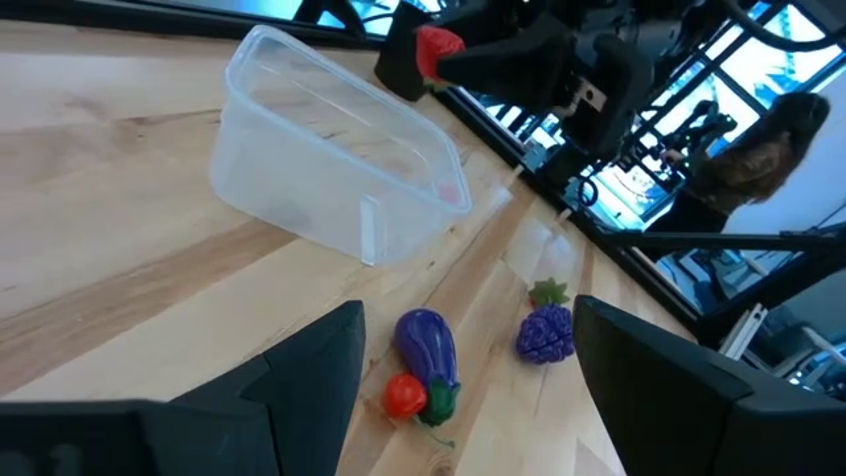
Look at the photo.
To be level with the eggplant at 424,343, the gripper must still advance 0.14m.
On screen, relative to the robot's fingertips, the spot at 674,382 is lower.
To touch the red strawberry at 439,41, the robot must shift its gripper 0.00m to the left, 0.08m up and 0.18m forward.
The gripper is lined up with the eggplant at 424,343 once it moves 0.01m to the left and 0.10m down.
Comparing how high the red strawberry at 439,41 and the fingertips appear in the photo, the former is higher.
